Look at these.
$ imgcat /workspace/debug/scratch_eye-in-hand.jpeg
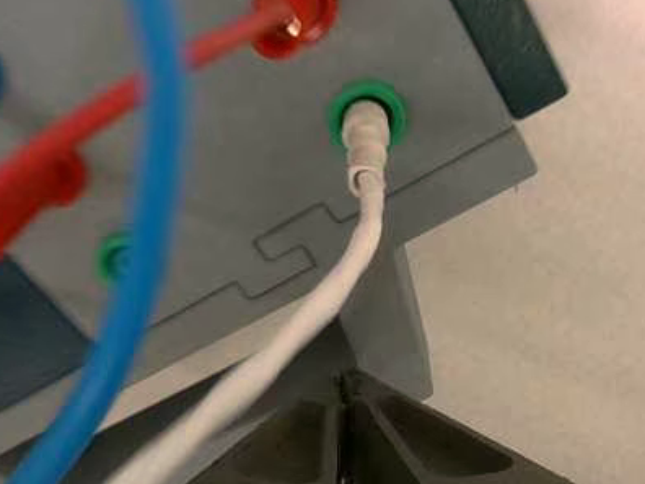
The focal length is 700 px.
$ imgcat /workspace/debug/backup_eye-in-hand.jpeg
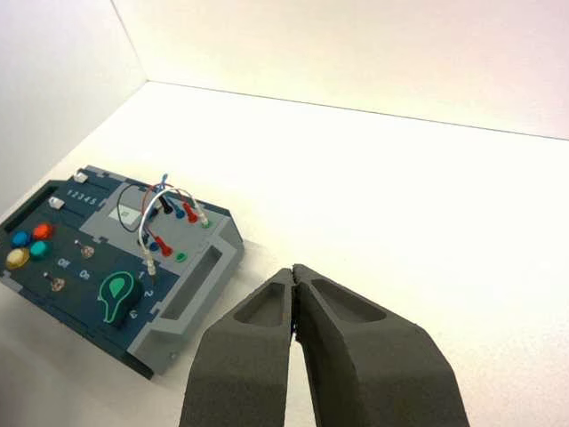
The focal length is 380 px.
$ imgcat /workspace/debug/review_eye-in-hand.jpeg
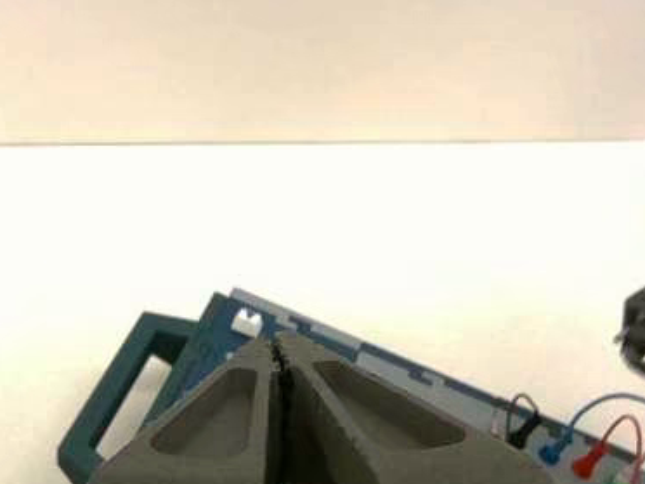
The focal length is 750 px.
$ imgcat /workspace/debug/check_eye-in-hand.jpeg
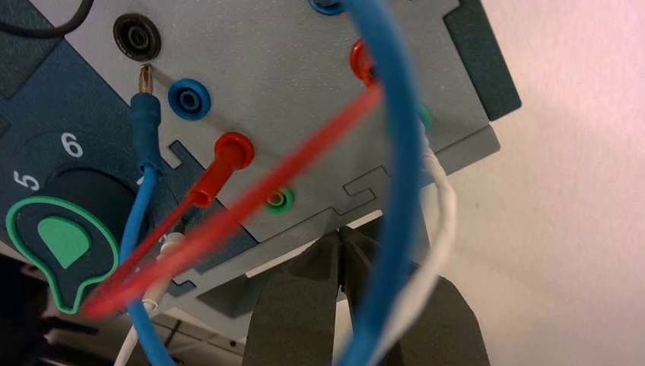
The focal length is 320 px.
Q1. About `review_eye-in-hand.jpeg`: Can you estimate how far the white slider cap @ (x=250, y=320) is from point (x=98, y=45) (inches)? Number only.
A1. 12.2

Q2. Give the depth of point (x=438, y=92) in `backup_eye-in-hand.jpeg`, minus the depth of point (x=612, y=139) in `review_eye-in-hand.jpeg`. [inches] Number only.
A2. -13.0

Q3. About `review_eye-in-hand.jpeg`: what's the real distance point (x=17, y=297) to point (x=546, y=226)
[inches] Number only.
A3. 21.0

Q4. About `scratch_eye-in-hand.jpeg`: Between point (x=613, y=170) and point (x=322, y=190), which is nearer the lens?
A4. point (x=322, y=190)

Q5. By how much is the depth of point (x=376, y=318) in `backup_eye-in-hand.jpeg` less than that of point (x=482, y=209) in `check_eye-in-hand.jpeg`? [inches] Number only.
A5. 5.0

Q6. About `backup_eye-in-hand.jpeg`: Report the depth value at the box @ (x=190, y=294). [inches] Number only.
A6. 18.0

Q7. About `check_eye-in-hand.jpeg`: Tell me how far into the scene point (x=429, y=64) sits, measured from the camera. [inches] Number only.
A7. 4.4

